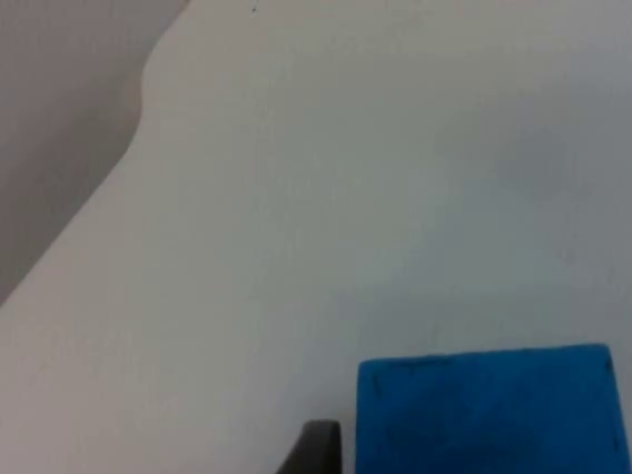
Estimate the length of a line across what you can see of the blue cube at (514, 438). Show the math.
Actual size ≈ 4.7 cm
Opposite edges: (356, 438), (626, 438)
Apparent size = 626 - 356 = 270 px
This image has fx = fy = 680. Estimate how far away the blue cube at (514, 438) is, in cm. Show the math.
Distance = focal length × actual size / apparent size = 680 × 4.7 / 270 = 11.8 cm
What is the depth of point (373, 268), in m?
0.208
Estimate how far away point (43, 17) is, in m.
0.260
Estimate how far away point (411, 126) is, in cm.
23.4
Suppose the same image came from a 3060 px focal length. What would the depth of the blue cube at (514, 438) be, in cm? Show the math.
Distance = focal length × actual size / apparent size = 3060 × 4.7 / 270 = 53.3 cm
